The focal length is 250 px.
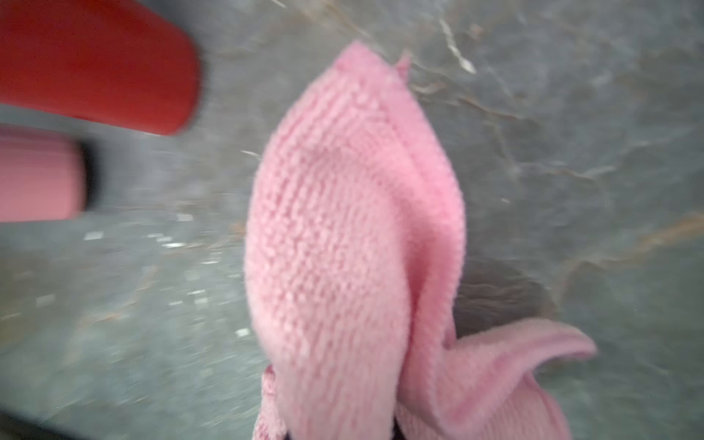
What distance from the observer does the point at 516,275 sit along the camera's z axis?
0.355ft

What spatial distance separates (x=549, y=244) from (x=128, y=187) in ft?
0.900

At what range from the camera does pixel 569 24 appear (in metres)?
0.094

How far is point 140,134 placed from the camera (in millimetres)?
184

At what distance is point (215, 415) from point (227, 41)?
0.242 m

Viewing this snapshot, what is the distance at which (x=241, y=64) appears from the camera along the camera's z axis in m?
0.148

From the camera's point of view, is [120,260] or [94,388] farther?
[94,388]

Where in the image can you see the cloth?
[343, 228]

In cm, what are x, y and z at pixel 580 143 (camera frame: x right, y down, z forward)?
(9.3, -2.8, 9.6)

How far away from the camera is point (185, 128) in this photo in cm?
16.7

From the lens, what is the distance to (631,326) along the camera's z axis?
9.6 cm

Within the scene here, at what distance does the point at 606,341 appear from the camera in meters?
0.099

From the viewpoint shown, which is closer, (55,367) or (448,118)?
(448,118)

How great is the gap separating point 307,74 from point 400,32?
0.165 ft

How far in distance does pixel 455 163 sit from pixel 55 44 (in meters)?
0.171

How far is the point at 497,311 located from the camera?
0.368 ft

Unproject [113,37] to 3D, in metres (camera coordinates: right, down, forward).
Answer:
(-0.106, -0.078, 0.113)

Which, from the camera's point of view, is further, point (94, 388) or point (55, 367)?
point (55, 367)
